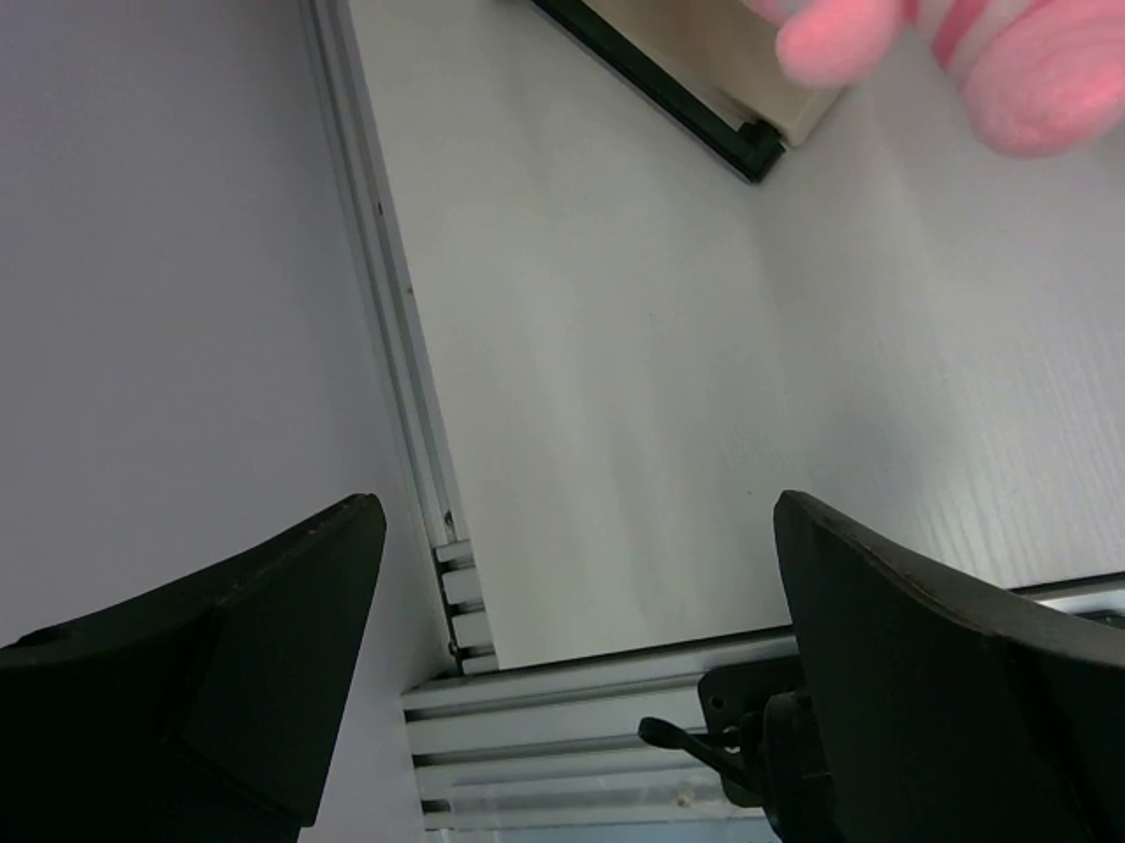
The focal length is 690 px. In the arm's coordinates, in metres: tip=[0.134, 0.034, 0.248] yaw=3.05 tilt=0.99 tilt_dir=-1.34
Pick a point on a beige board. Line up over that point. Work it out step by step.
Beige board: at (712, 44)
Spot straight below the gripper: (776, 478)
Gap right in the image ≈ -0.023 m
Gap up in the image ≈ 0.226 m
Image right, in the arm's axes = (cos(yaw), sin(yaw)) = (cos(3.05), sin(3.05)) = (-0.996, 0.091)
Image up, in the arm's axes = (-sin(yaw), cos(yaw)) = (-0.091, -0.996)
Move = gap right × image right + gap up × image up = -0.023 × (-0.996, 0.091) + 0.226 × (-0.091, -0.996) = (0.002, -0.227) m
Target = tip + move = (0.134, 0.034) + (0.002, -0.227) = (0.136, -0.193) m
Length of the move = √(0.002² + (-0.227)²) = 0.227 m
Lined up to begin with (within 0.02 m)? 0.227 ≥ 0.02, so no
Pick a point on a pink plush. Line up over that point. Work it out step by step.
Pink plush: at (1037, 65)
Spot straight below the gripper: (776, 478)
Gap right in the image ≈ 0.096 m
Gap up in the image ≈ 0.108 m
Image right, in the arm's axes = (cos(yaw), sin(yaw)) = (cos(3.05), sin(3.05)) = (-0.996, 0.091)
Image up, in the arm's axes = (-sin(yaw), cos(yaw)) = (-0.091, -0.996)
Move = gap right × image right + gap up × image up = 0.096 × (-0.996, 0.091) + 0.108 × (-0.091, -0.996) = (-0.105, -0.099) m
Target = tip + move = (0.134, 0.034) + (-0.105, -0.099) = (0.029, -0.065) m
Length of the move = √((-0.105)² + (-0.099)²) = 0.144 m
Lined up to begin with (within 0.02 m)? 0.144 ≥ 0.02, so no
